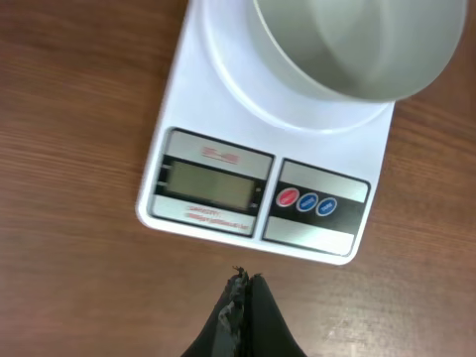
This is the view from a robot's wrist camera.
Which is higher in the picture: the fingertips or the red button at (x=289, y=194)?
The red button at (x=289, y=194) is higher in the picture.
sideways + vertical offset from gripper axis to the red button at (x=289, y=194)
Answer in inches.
You'd move 0.9 in right and 1.2 in down.
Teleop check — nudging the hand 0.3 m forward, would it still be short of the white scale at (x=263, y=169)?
no
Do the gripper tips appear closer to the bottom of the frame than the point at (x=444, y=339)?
No.
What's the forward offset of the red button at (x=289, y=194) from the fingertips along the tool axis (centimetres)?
Approx. 11.6 cm.
